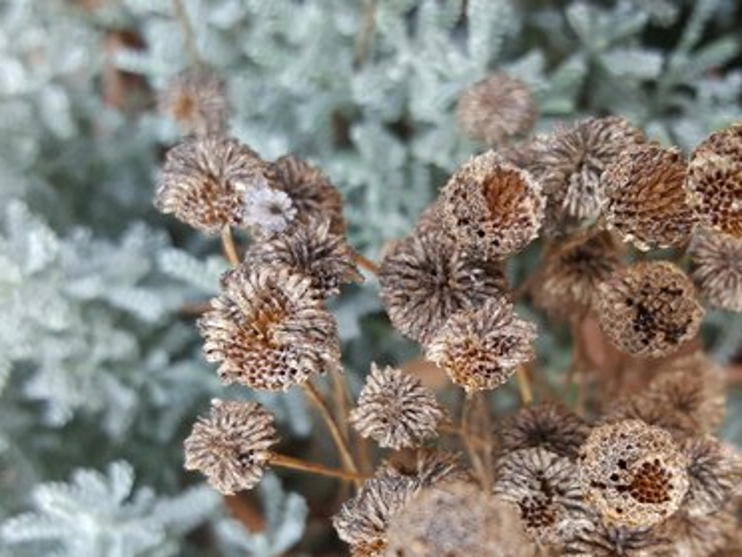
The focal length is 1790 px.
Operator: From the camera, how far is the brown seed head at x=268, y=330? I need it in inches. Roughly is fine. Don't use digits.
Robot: six inches
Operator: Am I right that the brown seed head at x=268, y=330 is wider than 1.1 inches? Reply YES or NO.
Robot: NO
